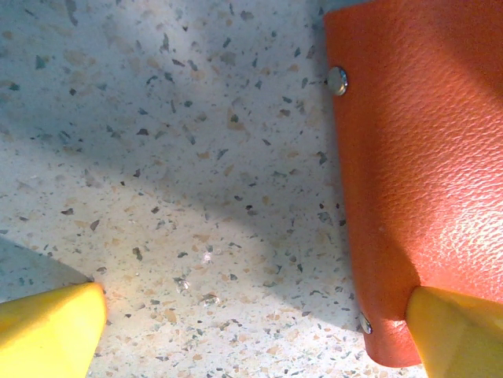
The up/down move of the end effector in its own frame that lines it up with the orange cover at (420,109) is 2 inches up.
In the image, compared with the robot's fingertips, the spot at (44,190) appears higher.
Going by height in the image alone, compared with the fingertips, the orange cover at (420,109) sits higher.
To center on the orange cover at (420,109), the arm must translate right.
